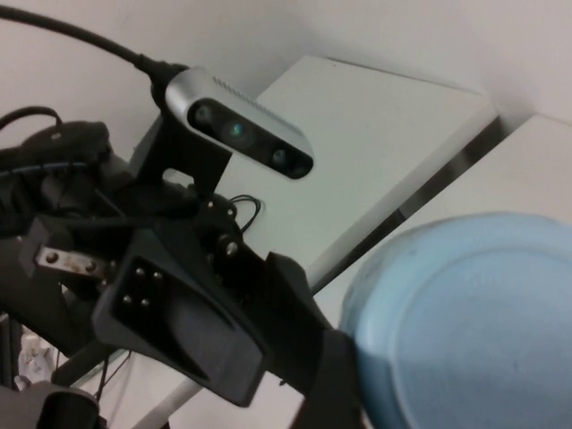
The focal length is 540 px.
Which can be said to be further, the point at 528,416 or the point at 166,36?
the point at 166,36

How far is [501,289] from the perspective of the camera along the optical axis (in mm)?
104

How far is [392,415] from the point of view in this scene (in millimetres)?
100

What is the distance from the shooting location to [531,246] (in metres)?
0.10

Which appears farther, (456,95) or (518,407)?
(456,95)

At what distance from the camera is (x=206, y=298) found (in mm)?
188

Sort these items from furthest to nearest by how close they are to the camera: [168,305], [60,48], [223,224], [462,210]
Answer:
1. [60,48]
2. [462,210]
3. [223,224]
4. [168,305]

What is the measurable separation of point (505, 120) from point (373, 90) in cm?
27.6

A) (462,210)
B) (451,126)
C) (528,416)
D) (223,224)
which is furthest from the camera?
(451,126)

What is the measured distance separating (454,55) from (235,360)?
69.4cm

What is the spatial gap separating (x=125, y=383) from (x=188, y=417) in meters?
0.15

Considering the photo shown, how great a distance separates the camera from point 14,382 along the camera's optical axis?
0.98 metres

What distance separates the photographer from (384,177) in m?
0.80

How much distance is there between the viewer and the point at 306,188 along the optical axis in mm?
895

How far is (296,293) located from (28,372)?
936 millimetres

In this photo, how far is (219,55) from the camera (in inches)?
46.51

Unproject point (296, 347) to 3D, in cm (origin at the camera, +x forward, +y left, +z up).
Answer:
(21.4, -0.4, -5.3)

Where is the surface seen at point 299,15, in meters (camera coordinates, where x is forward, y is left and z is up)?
(1.148, -0.028, 0.414)

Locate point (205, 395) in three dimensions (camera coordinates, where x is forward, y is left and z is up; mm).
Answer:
(691, 103, -231)

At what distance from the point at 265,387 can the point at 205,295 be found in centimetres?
48.5

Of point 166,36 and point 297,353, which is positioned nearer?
point 297,353

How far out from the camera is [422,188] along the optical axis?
0.80 meters

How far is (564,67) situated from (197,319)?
0.56 meters
